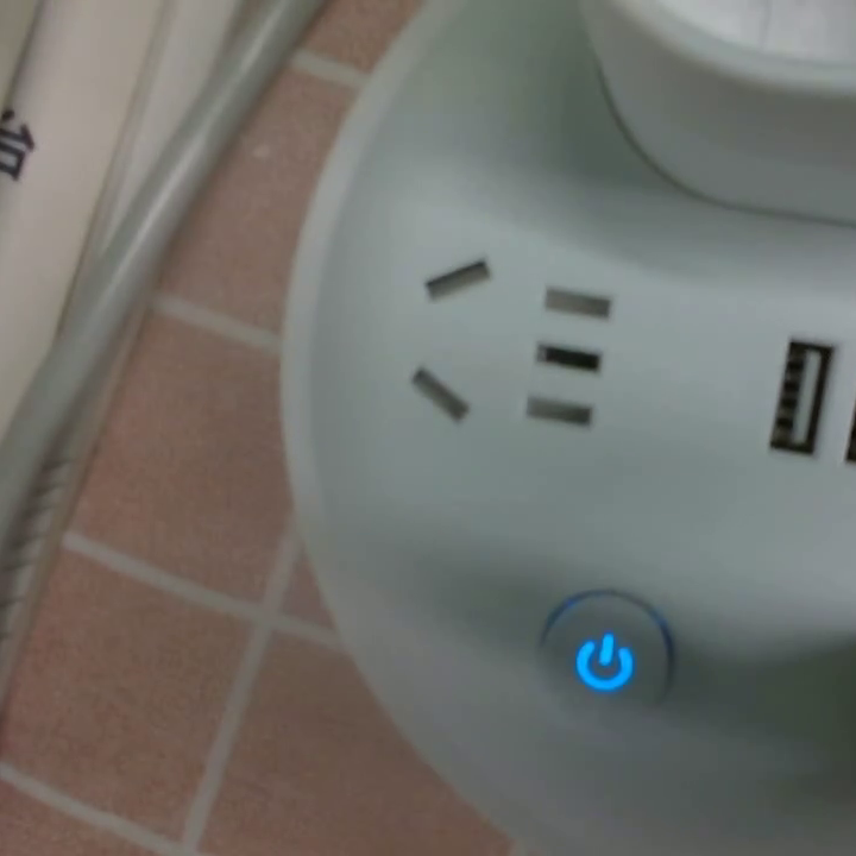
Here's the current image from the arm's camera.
What's the power button at x=605, y=652's width? Answer: 0.015 meters
How far back from the lens is the power button at x=605, y=652? Answer: 0.126 meters
